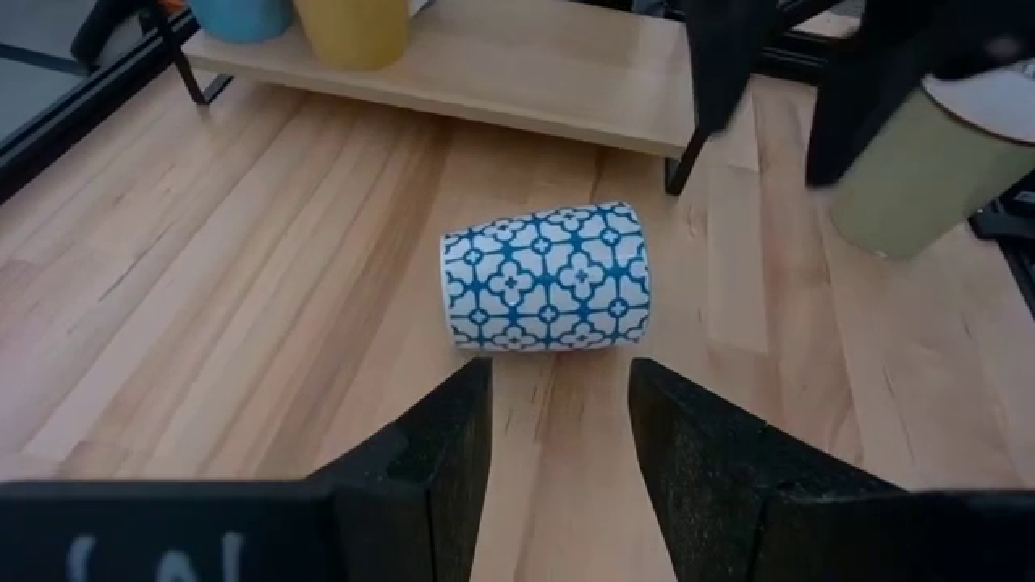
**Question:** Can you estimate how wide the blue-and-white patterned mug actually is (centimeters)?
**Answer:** 7.5cm

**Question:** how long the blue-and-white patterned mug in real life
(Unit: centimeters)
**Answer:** 10.6cm

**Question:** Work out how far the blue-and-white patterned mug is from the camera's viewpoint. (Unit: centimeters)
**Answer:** 26.5cm

